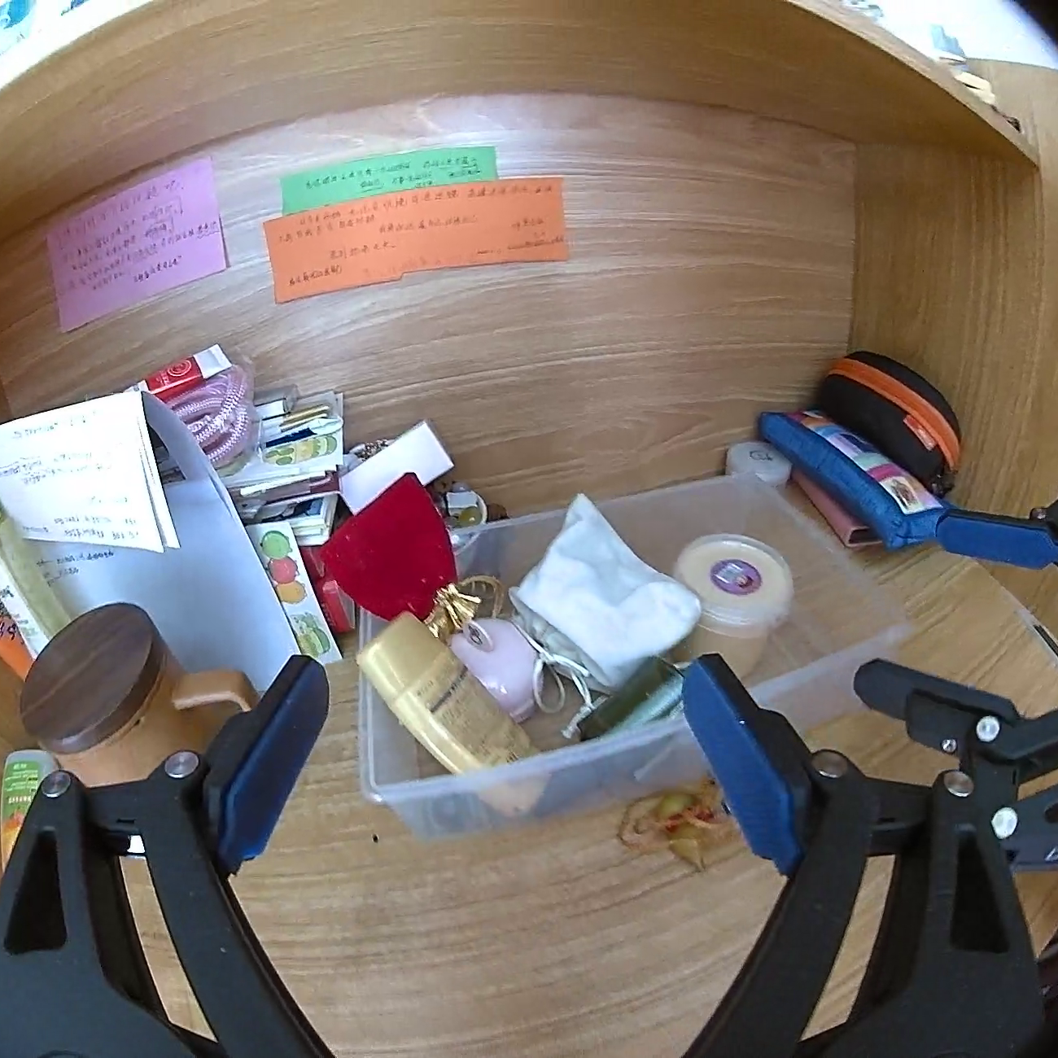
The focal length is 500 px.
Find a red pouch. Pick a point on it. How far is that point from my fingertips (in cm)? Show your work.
Where the fingertips would meet: at (507, 658), depth ≈ 13.1 cm
Red pouch: at (392, 554), depth ≈ 24.9 cm
Ahead = object depth − fingertip depth = 24.9 − 13.1 = 11.8 cm
Right of the fingertips ≈ -5.8 cm
Down from the fingertips ≈ -2.1 cm
Total distance = √(ahead² + right² + down²) = √(11.8² + (-5.8)² + (-2.1)²) = 13.3 cm
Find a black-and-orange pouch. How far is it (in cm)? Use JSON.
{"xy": [897, 415], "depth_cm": 31.4}
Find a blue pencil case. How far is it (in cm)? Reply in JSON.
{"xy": [848, 477], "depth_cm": 33.4}
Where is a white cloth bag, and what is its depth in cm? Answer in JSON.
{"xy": [605, 593], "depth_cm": 24.4}
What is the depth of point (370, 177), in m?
0.259
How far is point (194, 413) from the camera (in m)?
0.239
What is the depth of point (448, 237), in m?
0.297
